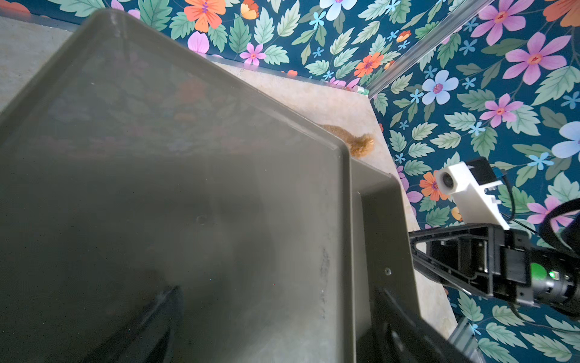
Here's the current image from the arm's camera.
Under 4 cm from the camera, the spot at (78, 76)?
no

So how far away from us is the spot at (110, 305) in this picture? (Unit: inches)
Maybe 3.3 in.

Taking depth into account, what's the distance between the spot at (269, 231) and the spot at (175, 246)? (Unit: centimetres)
I get 5.4 cm.

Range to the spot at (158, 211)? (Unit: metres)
It's 0.104 m away.

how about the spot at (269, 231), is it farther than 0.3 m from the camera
no

